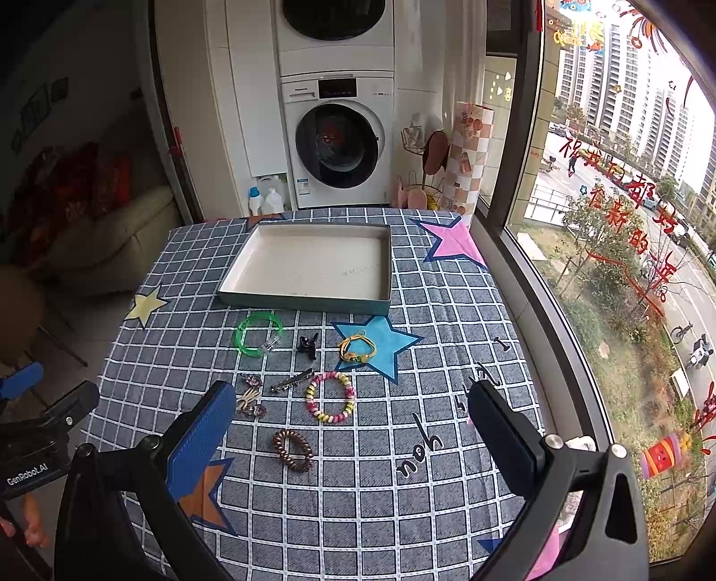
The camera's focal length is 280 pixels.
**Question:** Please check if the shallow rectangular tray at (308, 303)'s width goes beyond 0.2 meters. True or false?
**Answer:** True.

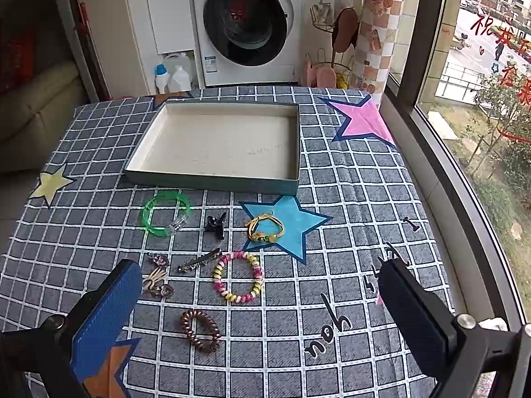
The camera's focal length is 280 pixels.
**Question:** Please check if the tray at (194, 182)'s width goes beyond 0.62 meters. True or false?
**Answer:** False.

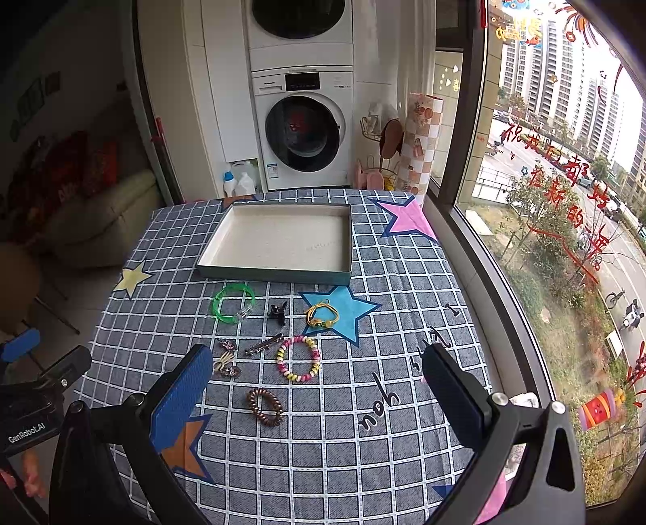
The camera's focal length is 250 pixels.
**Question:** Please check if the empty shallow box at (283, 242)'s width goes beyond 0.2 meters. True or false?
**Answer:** True.

